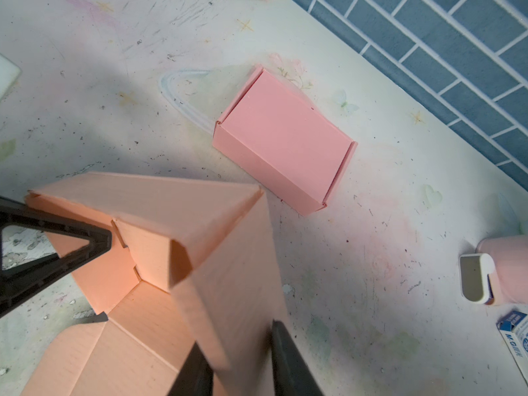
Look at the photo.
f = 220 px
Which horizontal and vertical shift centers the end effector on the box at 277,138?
4.7 centimeters right; 3.7 centimeters up

